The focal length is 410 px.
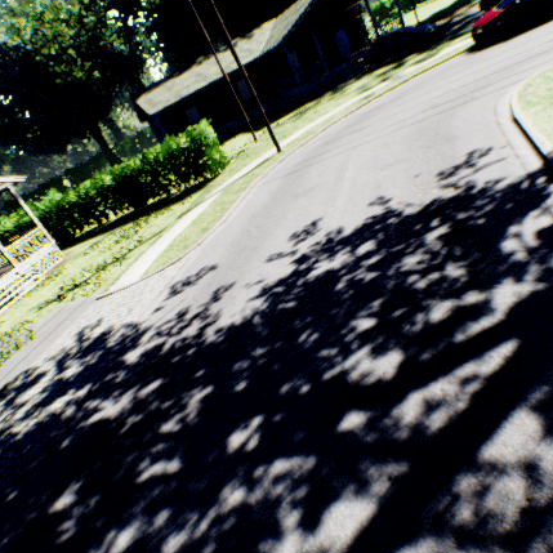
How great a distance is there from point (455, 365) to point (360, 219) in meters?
4.96

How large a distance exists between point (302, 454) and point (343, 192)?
309 inches

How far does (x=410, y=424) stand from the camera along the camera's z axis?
439 cm

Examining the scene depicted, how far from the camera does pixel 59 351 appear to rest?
35.2ft

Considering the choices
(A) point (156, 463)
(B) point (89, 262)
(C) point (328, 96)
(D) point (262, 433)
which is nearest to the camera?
(D) point (262, 433)

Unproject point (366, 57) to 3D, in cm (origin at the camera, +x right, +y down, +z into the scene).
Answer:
(637, -1556, 2912)

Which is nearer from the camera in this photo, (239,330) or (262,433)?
(262,433)

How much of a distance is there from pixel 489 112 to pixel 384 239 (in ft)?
19.8

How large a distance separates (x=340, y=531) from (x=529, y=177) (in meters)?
6.80

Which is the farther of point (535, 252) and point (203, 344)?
point (203, 344)

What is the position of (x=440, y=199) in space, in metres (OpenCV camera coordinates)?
(3.27, -1.56, 8.31)

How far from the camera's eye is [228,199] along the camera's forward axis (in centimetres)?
1605

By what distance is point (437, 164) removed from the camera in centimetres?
985

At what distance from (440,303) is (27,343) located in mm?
12152

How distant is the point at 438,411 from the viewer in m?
4.37

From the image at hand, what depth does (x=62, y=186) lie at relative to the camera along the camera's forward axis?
7078 centimetres

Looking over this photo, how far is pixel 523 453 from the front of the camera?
367 centimetres

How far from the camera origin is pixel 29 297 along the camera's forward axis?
18.2m

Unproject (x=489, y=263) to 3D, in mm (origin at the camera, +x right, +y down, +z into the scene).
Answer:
(3048, -192, 5995)

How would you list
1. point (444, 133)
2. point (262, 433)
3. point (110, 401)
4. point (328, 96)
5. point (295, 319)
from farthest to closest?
1. point (328, 96)
2. point (444, 133)
3. point (110, 401)
4. point (295, 319)
5. point (262, 433)

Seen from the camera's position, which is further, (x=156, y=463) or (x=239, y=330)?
(x=239, y=330)

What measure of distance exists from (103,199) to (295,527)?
24050 millimetres

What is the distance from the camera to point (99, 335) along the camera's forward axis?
10167 millimetres
